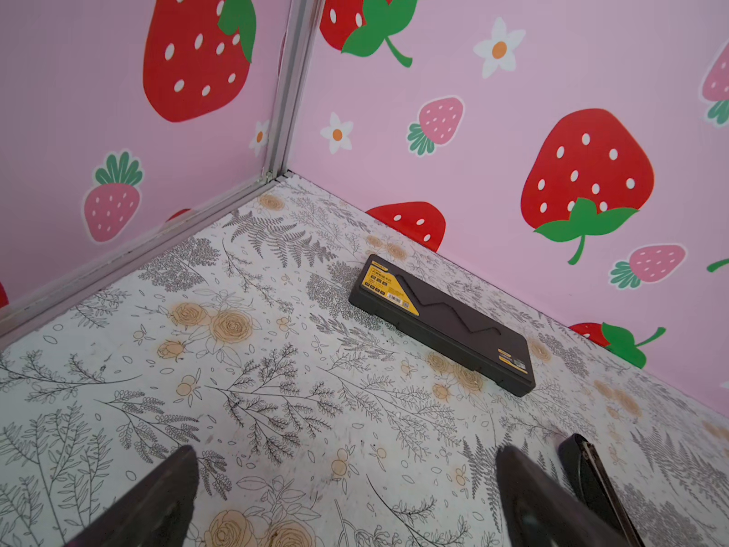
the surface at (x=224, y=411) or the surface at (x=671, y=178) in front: the surface at (x=224, y=411)
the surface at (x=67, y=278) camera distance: 11.7 inches
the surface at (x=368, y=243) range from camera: 20.0 inches
